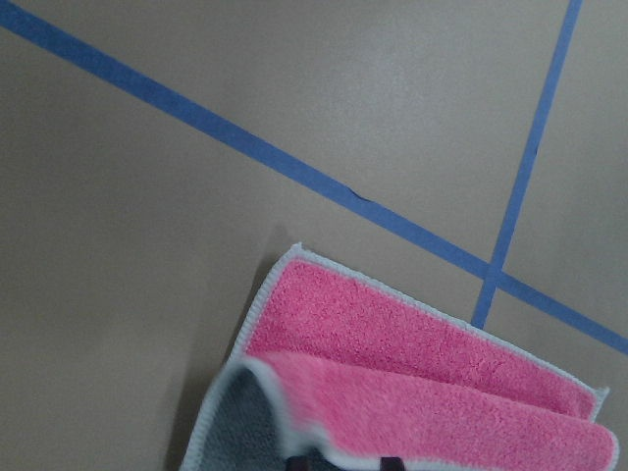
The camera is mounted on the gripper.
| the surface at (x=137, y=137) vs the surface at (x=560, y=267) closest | The surface at (x=137, y=137). |
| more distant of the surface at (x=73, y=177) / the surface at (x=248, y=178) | The surface at (x=248, y=178). |
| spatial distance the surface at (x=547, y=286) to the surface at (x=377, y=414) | 15 cm. |
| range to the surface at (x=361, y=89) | 23 cm. |
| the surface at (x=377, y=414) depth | 20 cm. |
